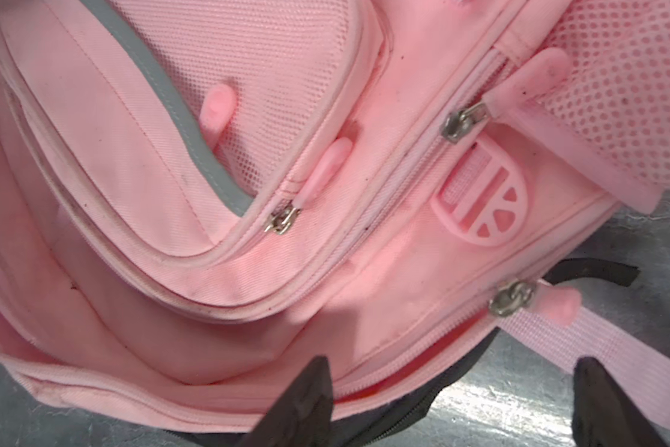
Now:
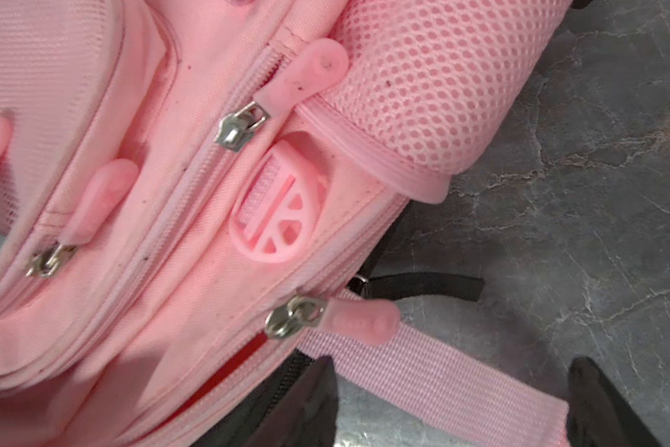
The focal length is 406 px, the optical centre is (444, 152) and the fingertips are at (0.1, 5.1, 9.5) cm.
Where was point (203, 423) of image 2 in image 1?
[425, 374]
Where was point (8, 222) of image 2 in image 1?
[251, 185]
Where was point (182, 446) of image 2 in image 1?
[406, 390]
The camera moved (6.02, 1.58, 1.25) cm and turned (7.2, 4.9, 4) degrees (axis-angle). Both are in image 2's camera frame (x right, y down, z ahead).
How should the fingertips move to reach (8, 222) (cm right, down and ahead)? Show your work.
In image 1: (251, 185)
Lens distortion: small
With the camera's turn undone = (251, 185) rotated by (-7.2, -4.9, -4) degrees = (207, 256)
Parallax in x = 207 - 8 = 199 px
Pixels from centre = 207 - 444 = -237 px
Depth = (focal length · move right - pixels from centre · move ahead) / parallax = (406 · 6.02 - (-237) · 1.25) / 199 = (2444.12 - (-296.25)) / 199 = 2740.37 / 199 = 13.8 cm
Right of the camera ≈ -14.9 cm
Down from the camera ≈ 2.2 cm
From the fingertips = (right, down, depth) - fingertips = (-14.9, 2.2, 13.8) - (0.1, 5.1, 9.5) = (-15.0, -2.9, 4.3) cm
Would the fingertips close on that exact spot? no
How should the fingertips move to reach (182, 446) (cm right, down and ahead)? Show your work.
In image 1: (406, 390)
Lens distortion: small
With the camera's turn undone = (406, 390) rotated by (-7.2, -4.9, -4) degrees = (386, 471)
Parallax in x = 386 - 182 = 204 px
Pixels from centre = 386 - 444 = -58 px
Depth = (focal length · move right - pixels from centre · move ahead) / parallax = (406 · 6.02 - (-58) · 1.25) / 204 = (2444.12 - (-72.5)) / 204 = 2516.62 / 204 = 12.3 cm
Right of the camera ≈ -8.0 cm
Down from the camera ≈ 8.3 cm
From the fingertips = (right, down, depth) - fingertips = (-8.0, 8.3, 12.3) - (0.1, 5.1, 9.5) = (-8.1, 3.2, 2.8) cm
Would the fingertips close on that exact spot? no
